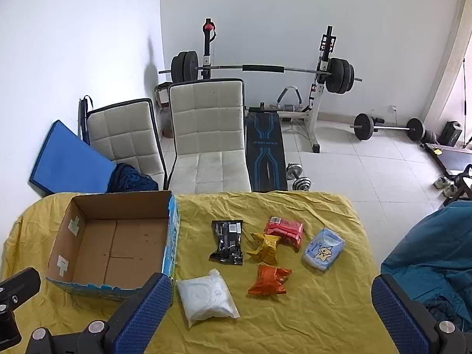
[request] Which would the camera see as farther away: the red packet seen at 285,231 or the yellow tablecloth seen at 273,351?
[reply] The red packet
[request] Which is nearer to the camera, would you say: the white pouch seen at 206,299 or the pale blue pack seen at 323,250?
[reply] The white pouch
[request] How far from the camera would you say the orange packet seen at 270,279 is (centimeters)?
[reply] 49.6 centimeters
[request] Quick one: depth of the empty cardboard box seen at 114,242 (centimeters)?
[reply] 54.6 centimeters
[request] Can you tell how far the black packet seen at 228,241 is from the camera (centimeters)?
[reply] 59.1 centimeters
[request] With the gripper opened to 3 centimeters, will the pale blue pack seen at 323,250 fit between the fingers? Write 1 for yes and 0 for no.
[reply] 0
